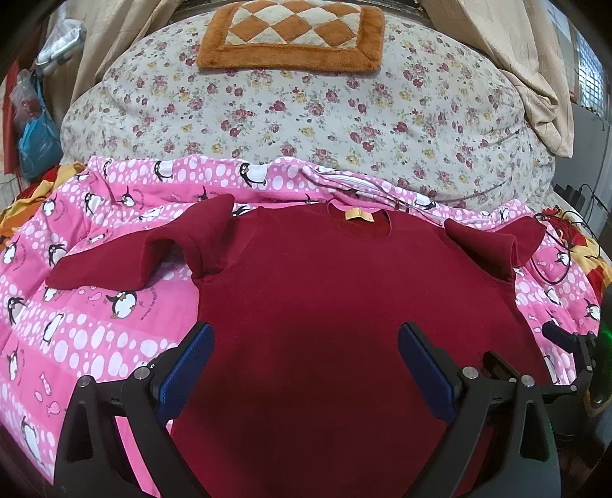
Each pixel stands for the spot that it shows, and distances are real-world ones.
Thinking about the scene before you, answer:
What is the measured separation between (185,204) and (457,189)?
1.759ft

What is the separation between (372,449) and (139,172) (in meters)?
0.559

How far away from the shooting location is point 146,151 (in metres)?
0.388

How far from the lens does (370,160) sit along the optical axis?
40.5cm

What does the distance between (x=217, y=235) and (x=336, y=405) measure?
0.652 ft

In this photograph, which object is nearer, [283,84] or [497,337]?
[497,337]

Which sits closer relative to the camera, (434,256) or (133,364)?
(133,364)

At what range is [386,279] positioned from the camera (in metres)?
0.247

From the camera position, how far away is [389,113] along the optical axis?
1.346 ft

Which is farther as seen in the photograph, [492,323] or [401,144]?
[401,144]

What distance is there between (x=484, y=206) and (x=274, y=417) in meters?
0.563

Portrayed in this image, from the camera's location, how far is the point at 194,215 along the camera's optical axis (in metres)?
0.220

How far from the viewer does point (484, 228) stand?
1.309 feet

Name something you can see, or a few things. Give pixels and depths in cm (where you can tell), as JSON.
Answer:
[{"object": "small yellow label", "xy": [358, 215], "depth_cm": 36.3}, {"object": "large floral-print quilt", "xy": [325, 114], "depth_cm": 40.8}, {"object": "beige curtain-like cloth", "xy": [536, 77]}]

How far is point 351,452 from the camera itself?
110 mm

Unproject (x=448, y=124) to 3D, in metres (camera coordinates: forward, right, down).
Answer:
(0.409, 0.329, -0.307)

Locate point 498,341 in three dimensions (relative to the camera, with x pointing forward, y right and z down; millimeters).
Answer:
(173, 201, 89)

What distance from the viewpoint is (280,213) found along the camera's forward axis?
34.9cm
